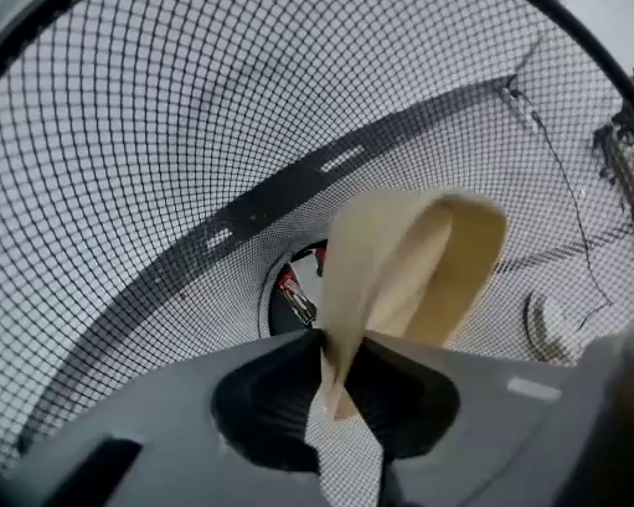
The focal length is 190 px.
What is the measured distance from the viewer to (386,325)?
0.467 feet

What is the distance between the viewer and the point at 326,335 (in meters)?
0.102

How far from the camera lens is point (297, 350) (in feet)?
0.264

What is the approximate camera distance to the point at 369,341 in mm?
79

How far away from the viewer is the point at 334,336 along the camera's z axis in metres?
0.097

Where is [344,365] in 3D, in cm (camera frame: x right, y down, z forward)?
(1.3, 5.7, 8.8)

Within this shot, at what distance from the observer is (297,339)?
0.087 meters

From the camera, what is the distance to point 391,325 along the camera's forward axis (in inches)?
5.64

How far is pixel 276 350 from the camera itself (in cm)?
7.5
